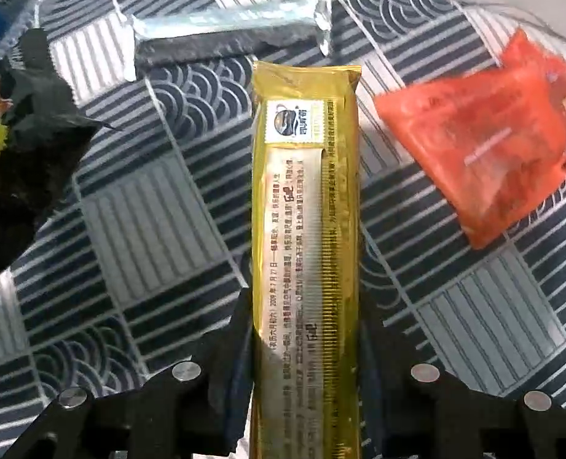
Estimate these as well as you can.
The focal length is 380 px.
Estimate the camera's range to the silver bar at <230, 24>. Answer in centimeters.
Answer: 21.0 cm.
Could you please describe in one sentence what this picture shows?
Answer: A long gold packet with printed labels lies on a dark and light patterned surface, with other wrapped items around it and black gripper fingers near the bottom.
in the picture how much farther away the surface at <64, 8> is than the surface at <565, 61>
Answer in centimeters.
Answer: 6.7 cm.
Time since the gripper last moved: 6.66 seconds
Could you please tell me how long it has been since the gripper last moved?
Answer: 6.66 seconds
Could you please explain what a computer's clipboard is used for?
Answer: It temporarily holds copied or cut data so it can be pasted elsewhere.
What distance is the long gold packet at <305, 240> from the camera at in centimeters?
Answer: 10.2 cm.
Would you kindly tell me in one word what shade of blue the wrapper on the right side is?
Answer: Red
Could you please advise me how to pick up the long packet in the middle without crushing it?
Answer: Grip its long sides gently
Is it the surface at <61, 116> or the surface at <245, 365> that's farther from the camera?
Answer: The surface at <61, 116>.
